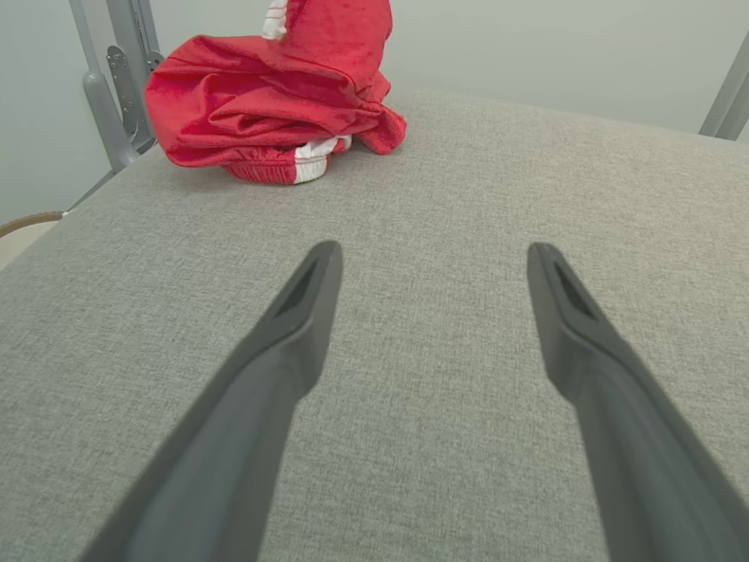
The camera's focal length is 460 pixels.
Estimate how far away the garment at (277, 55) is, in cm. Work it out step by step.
True size ~ 17.1 cm
Edge pixels: (146, 100), (391, 18)
Size in pixels = sqrt((391 - 146)**2 + (100 - 18)**2) = 258 px
Depth = focal length * true size / size in pixels = 460 * 17.1 / 258 = 30.5 cm
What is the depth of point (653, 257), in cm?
28.5
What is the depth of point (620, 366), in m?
0.073
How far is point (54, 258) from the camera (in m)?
0.262
